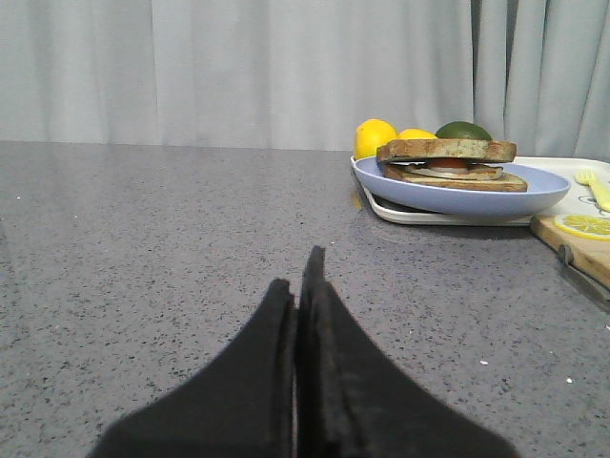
Operator: If you stretched a string from pixel (275, 324) straight to pixel (5, 240), how long would it be? A rough figure will do.
Robot: 16in.
Operator: Please give distance of pixel (489, 131) from pixel (528, 328). A rough figure will do.
Robot: 22in.
Operator: From the camera's point of view, which is nearer: pixel (207, 442) or pixel (275, 324)?
Robot: Pixel (207, 442).
Operator: I want the one farther from the camera, pixel (528, 328) or pixel (489, 131).
Robot: Pixel (489, 131).
